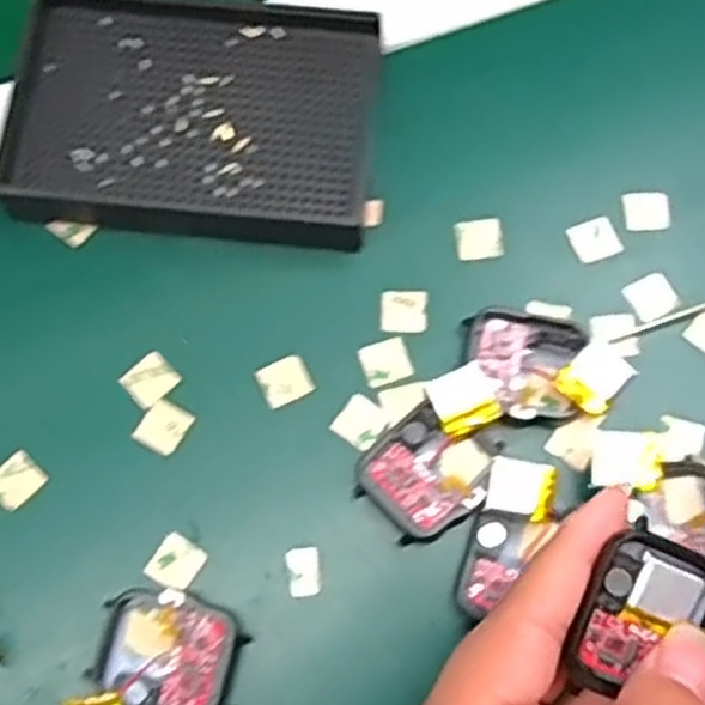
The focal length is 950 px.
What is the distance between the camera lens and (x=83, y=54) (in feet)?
1.21

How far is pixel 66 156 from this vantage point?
355 millimetres

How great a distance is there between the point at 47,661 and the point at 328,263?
17.1 cm

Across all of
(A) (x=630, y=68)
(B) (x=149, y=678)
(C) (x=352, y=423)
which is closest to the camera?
(B) (x=149, y=678)

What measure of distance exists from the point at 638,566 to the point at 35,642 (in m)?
0.20

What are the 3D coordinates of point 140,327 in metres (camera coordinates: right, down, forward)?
(-0.079, -0.009, 0.352)

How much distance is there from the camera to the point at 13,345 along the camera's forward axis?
1.150 feet

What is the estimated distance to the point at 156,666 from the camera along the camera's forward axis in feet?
1.02

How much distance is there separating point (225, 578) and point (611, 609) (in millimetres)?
137

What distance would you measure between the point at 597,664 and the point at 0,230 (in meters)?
0.26

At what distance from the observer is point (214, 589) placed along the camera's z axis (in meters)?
0.33

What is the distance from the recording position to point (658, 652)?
0.24 m

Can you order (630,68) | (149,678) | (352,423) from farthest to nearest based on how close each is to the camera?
(630,68) → (352,423) → (149,678)

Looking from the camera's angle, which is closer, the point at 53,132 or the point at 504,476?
the point at 504,476

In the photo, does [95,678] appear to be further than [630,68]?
No

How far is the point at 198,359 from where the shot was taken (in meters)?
0.35

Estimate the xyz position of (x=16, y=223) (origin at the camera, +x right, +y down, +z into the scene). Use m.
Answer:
(-0.129, -0.050, 0.364)

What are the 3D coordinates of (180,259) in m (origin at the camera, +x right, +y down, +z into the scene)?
(-0.065, -0.035, 0.358)

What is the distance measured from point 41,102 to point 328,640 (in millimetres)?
226

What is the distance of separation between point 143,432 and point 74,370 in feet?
0.12

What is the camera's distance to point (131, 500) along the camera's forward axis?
335mm

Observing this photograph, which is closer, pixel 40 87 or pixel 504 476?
pixel 504 476

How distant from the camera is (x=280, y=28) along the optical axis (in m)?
0.37
